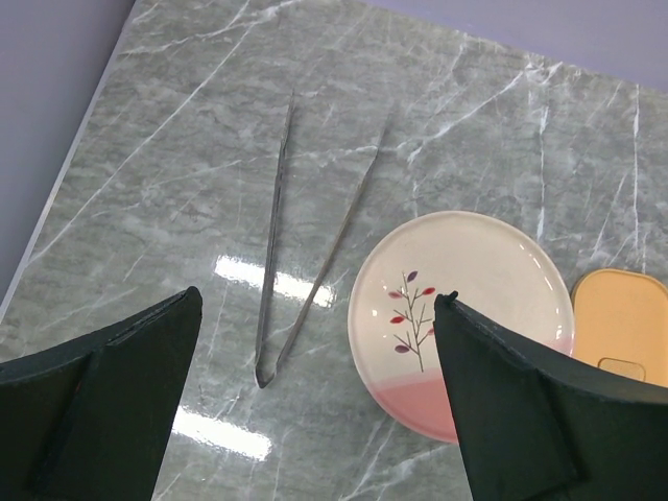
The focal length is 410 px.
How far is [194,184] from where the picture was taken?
39.7cm

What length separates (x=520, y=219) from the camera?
40.4 cm

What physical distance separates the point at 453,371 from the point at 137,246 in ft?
1.13

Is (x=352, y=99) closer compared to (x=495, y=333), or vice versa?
(x=495, y=333)

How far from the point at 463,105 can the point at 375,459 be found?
35.6cm

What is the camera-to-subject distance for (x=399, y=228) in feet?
1.25

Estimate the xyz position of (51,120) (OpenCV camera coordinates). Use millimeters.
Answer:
(-271, -128, 390)

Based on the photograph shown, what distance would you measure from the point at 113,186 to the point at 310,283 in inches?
8.41

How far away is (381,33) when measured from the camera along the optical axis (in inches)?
17.00

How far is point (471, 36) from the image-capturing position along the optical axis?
0.44 m

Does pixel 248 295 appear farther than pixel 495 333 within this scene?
Yes

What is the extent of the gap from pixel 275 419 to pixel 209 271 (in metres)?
0.15

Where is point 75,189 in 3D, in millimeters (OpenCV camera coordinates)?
(-249, -62, 392)

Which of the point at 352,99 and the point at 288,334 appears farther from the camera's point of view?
the point at 352,99

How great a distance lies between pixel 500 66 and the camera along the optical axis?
431 mm

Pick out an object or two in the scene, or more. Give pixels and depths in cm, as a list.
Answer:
- round cream-and-pink plate (488,269): 38.6 cm

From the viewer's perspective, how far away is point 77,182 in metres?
0.39

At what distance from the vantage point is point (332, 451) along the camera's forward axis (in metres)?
0.36
